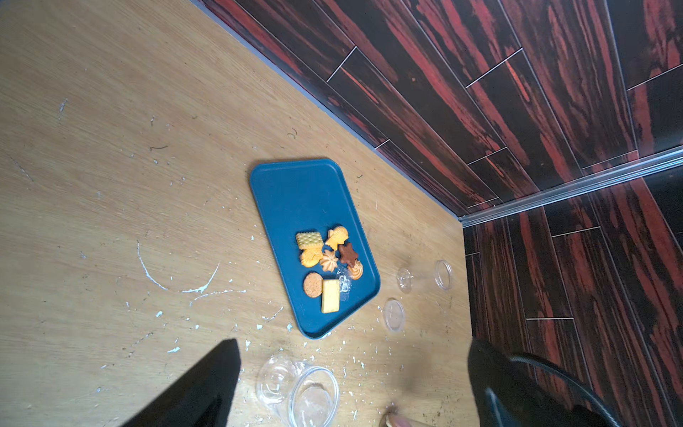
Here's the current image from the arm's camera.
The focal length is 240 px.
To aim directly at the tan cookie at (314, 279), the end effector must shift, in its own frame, down.
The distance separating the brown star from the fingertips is 402 mm.
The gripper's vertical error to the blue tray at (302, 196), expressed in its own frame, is 98 mm down.
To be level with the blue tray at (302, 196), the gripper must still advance 387 mm.
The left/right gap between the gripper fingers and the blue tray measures 95 mm to the left.
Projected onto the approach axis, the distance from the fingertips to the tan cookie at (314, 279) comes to 282 mm.
